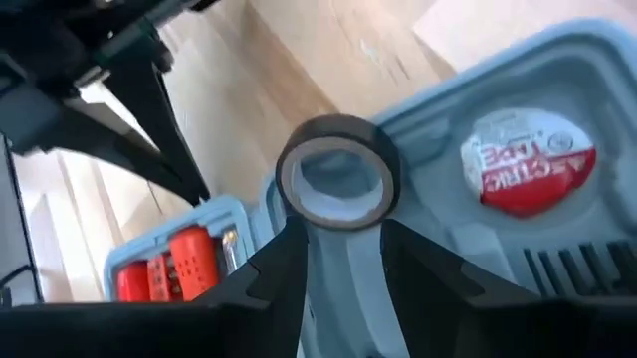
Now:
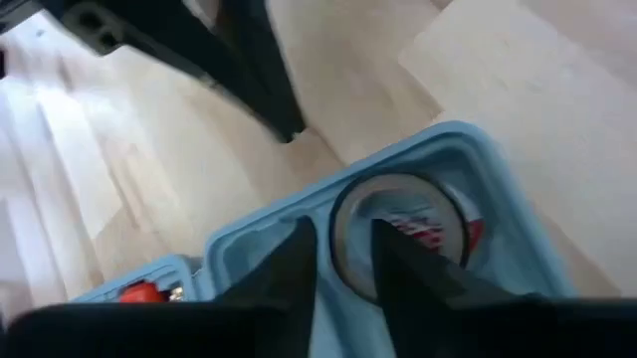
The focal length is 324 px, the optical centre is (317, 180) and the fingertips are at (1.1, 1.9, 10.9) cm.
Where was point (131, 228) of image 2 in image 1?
[157, 213]
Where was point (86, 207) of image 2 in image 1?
[114, 199]
